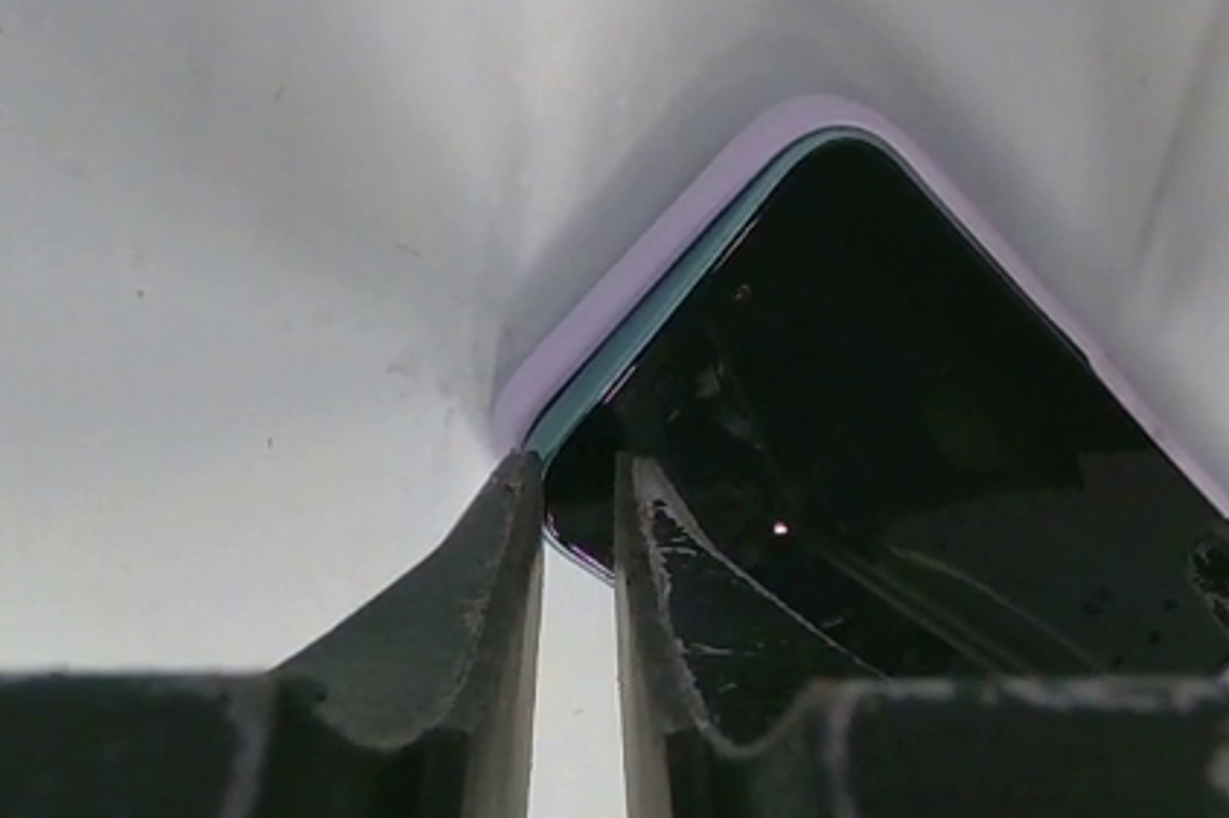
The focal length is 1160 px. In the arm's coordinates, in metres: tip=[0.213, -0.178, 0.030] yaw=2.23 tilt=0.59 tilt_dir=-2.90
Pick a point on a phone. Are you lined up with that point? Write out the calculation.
Phone: pixel (878, 414)
Where the gripper would land: (544, 430)
Error right in the image ≈ 0.050 m
Error up in the image ≈ -0.002 m
Image right, in the arm's axes = (cos(yaw), sin(yaw)) = (cos(2.23), sin(2.23)) = (-0.612, 0.790)
Image up, in the arm's axes = (-sin(yaw), cos(yaw)) = (-0.790, -0.612)
Move = error right × image right + error up × image up = 0.050 × (-0.612, 0.790) + (-0.002) × (-0.790, -0.612) = (-0.029, 0.041) m
New position = tip + move = (0.213, -0.178) + (-0.029, 0.041) = (0.184, -0.137) m
Distance to move = √((-0.029)² + 0.041²) = 0.050 m
Lined up (within 0.02 m)? 0.050 ≥ 0.02, so no
